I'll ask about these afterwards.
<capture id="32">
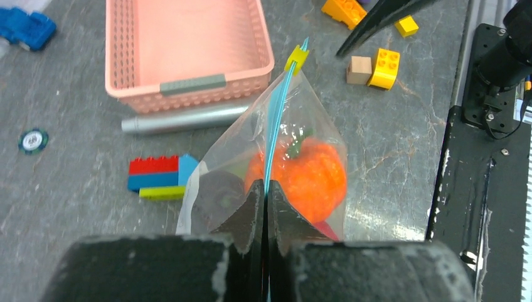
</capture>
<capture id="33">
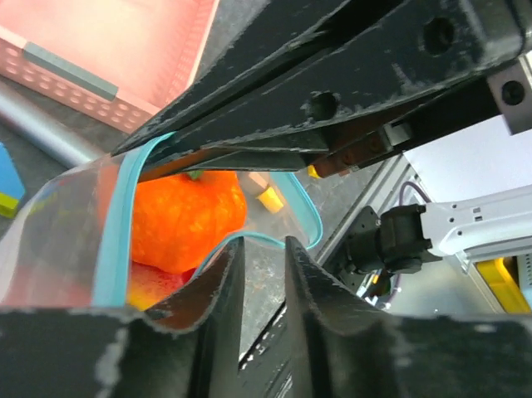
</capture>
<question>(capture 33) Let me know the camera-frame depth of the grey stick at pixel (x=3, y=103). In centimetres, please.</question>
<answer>33.7 cm</answer>
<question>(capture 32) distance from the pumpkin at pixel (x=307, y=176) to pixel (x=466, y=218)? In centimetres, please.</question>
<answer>30.0 cm</answer>
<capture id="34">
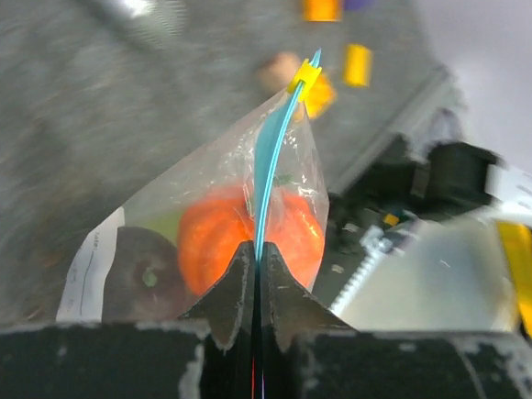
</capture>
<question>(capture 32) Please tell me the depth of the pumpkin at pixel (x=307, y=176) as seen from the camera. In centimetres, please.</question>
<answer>18.7 cm</answer>
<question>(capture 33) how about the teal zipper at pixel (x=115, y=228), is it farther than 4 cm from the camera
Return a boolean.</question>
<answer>True</answer>
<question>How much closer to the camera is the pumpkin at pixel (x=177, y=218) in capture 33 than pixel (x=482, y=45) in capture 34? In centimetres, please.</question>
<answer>46.2 cm</answer>
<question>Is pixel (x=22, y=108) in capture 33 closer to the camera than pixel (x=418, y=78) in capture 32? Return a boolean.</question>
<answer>True</answer>
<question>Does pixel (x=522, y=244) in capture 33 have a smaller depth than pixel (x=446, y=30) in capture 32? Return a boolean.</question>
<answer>False</answer>
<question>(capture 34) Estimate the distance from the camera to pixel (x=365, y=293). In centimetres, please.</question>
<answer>53.4 cm</answer>
